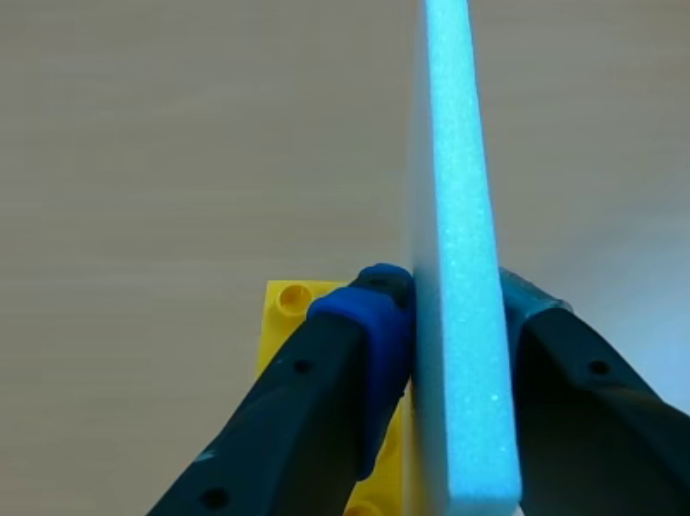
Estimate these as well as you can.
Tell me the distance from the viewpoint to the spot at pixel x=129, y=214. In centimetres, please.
I'd estimate 29.0 centimetres.

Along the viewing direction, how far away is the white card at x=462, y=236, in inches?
3.7 inches from the camera.

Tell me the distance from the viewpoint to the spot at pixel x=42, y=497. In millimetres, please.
The depth is 222 millimetres.

